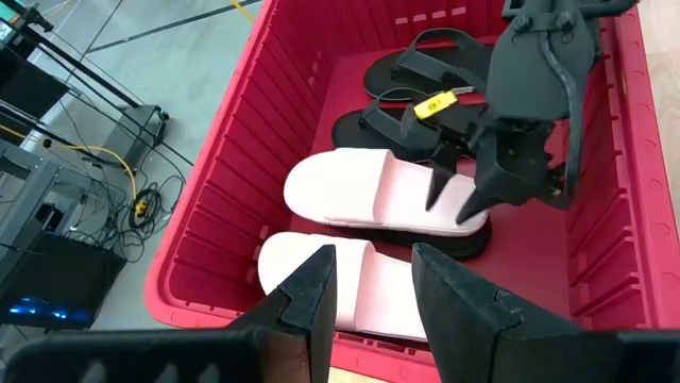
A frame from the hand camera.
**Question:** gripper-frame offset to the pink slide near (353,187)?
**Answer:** right by 0.2 centimetres; down by 8.4 centimetres; forward by 31.4 centimetres

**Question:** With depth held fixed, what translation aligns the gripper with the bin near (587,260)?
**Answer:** right by 23.7 centimetres; down by 12.5 centimetres

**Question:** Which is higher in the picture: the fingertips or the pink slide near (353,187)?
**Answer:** the pink slide near (353,187)

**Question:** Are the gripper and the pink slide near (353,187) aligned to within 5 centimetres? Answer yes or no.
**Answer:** no

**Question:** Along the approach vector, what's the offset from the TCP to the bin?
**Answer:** 20.7 centimetres

